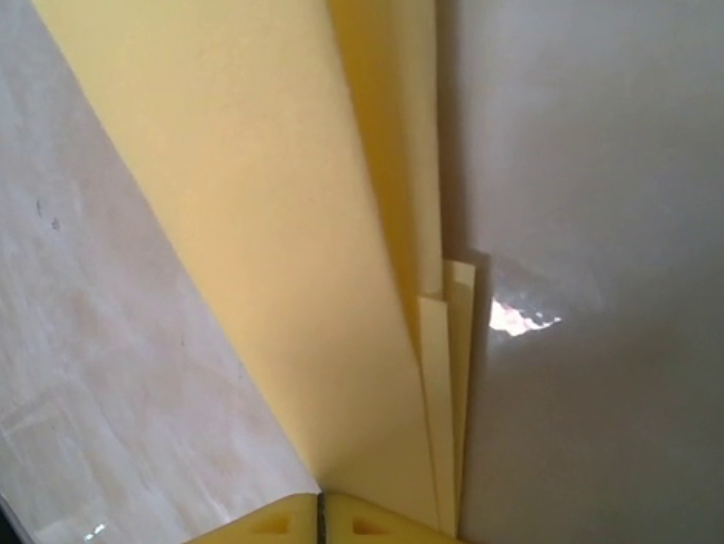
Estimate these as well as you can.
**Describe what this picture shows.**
A piece of folded yellow paper, resembling a paper plane, is on a glossy, pale marbled surface, with yellow gripper fingers at the bottom edge.

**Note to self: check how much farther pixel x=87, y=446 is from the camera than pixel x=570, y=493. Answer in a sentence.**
The difference in camera distance, pixel x=87, y=446 minus pixel x=570, y=493, is 105 mm.

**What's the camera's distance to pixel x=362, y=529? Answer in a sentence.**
In this image, the depth of pixel x=362, y=529 is roughly 78 mm.

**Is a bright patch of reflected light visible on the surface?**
Yes, a bright reflection shows on the glossy surface at the right.

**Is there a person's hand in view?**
No, no hand is visible.

